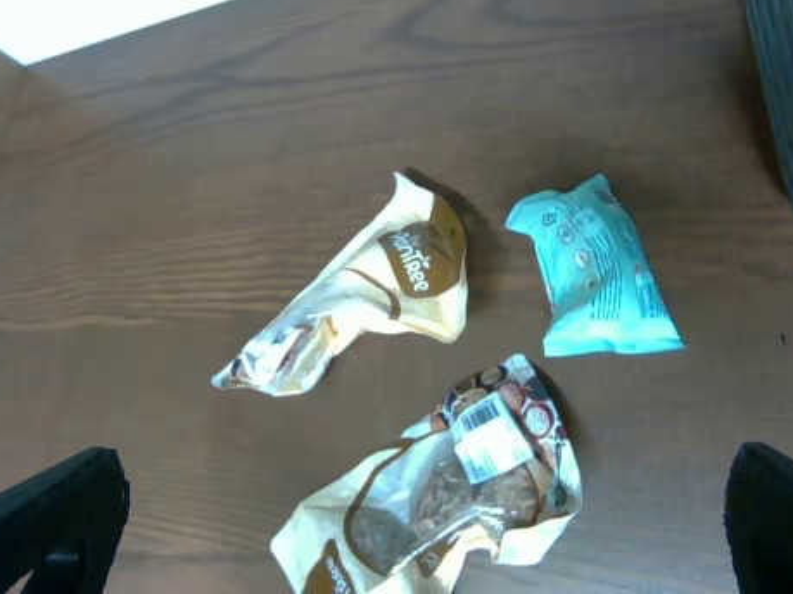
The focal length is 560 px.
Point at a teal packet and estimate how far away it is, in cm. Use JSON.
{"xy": [612, 318], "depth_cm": 32.7}
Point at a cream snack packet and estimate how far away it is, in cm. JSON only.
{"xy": [389, 289], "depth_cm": 37.3}
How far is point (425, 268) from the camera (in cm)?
37.8
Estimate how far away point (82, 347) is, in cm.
53.3
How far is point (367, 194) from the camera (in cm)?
46.0
